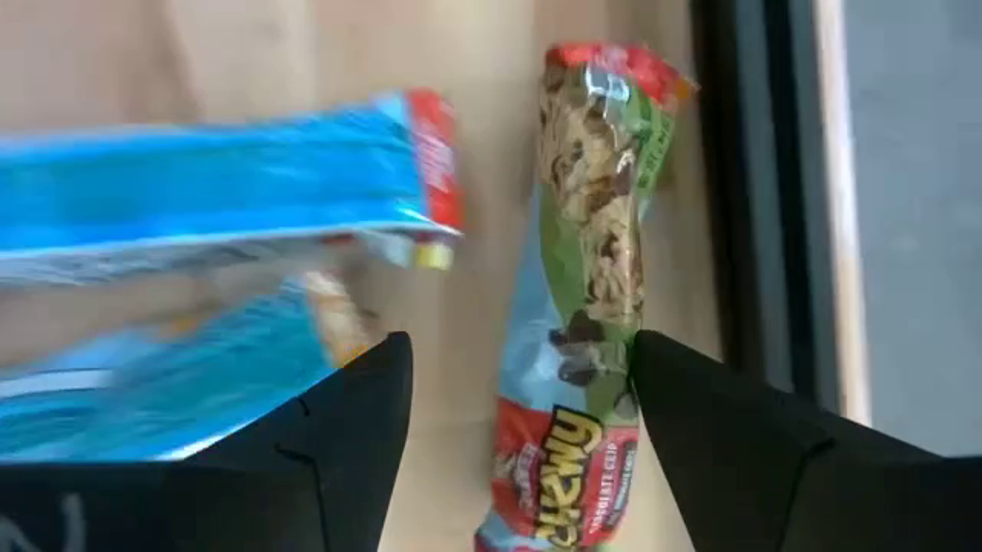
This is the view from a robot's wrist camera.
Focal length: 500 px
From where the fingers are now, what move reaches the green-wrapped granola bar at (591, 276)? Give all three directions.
Right 12 mm, then up 17 mm, then forward 5 mm.
